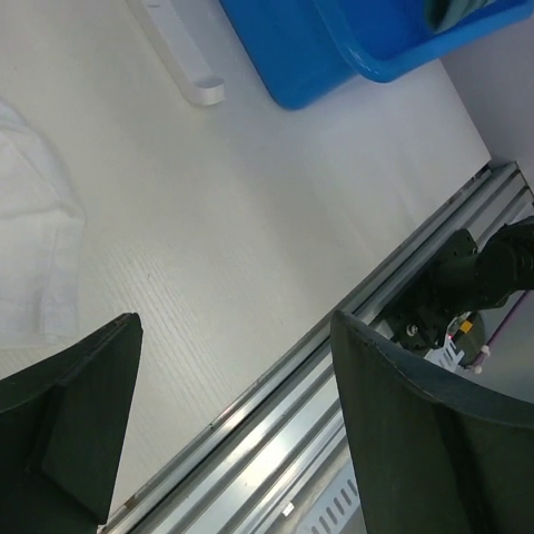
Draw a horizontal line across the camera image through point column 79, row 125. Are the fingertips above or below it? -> In the camera image, the fingertips are below point column 79, row 125.
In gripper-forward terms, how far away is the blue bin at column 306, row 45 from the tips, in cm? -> 30.5 cm or so.
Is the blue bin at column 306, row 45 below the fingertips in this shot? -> No.
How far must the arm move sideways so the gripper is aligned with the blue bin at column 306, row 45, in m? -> Looks like 0.061 m right.
